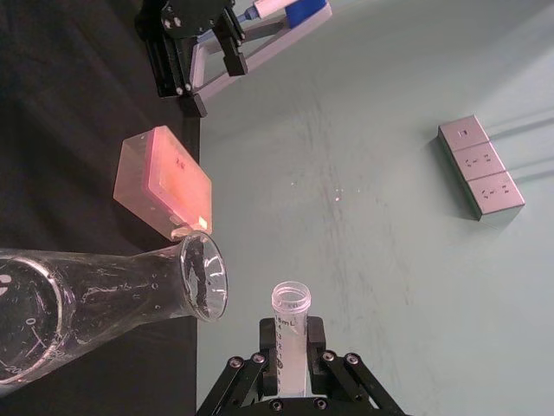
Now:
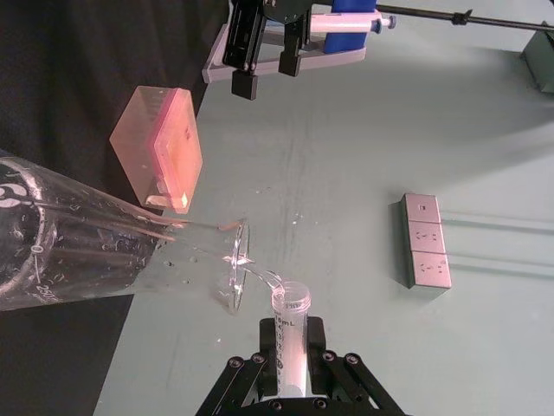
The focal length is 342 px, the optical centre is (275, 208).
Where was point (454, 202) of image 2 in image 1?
[499, 112]
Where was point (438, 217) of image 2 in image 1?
[485, 136]
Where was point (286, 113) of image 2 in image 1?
[293, 98]
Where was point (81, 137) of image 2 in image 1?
[85, 206]
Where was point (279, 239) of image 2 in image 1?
[328, 220]
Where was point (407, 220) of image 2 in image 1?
[451, 152]
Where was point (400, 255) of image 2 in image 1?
[457, 190]
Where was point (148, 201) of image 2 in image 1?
[173, 236]
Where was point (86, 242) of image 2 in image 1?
[69, 301]
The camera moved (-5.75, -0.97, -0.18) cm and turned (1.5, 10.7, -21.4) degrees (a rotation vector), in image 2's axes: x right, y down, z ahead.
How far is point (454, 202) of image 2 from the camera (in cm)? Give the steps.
Match in image 1: (499, 112)
Lens distortion: small
Without the rotation = (499, 112) rotated by (-1.5, -10.7, 21.4) degrees = (433, 198)
Disparity in x = 433 − 454 = -21 px
Pixels from centre = 433 − 275 = 158 px
Depth = (focal length × move right − pixels from centre × move ahead) ÷ disparity = (342 × (-5.75) − 158 × (-0.18)) ÷ (-21) = (-1966.5 − (-28.44)) ÷ (-21) = -1938.06 ÷ (-21) = 92.3 cm
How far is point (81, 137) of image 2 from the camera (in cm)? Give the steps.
Match in image 1: (85, 206)
Lens distortion: small
Without the rotation = (85, 206) rotated by (-1.5, -10.7, 21.4) degrees = (8, 124)
Disparity in x = 8 − 81 = -73 px
Pixels from centre = 8 − 275 = -267 px
Depth = (focal length × move right − pixels from centre × move ahead) ÷ disparity = (342 × (-5.75) − (-267) × (-0.18)) ÷ (-73) = (-1966.5 − 48.06) ÷ (-73) = -2014.56 ÷ (-73) = 27.6 cm
